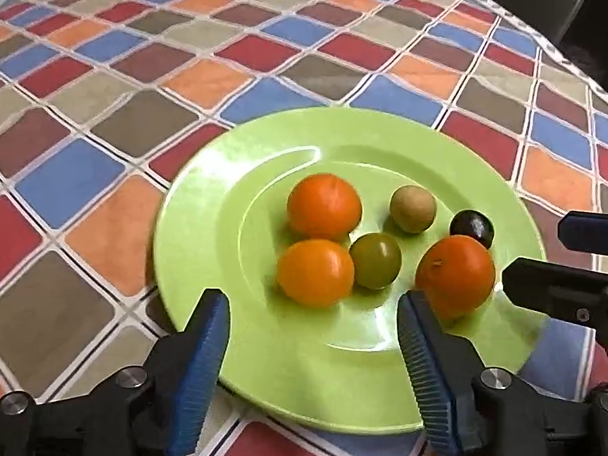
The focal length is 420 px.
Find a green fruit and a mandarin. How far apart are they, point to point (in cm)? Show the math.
Green fruit: pixel (376, 254), depth ≈ 20.1 cm
Mandarin: pixel (323, 202), depth ≈ 21.0 cm
Gap in the image plane ≈ 3.6 cm
Depth gap = 21.0 - 20.1 = 0.9 cm
Straight-line distance = √(gap in the image plane² + depth gap²) = √(3.6² + 0.9²) = 3.7 cm
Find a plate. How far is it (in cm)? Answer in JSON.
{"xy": [331, 370], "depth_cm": 17.1}
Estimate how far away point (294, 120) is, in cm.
28.7
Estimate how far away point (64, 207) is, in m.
0.235
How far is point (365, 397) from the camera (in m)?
0.160
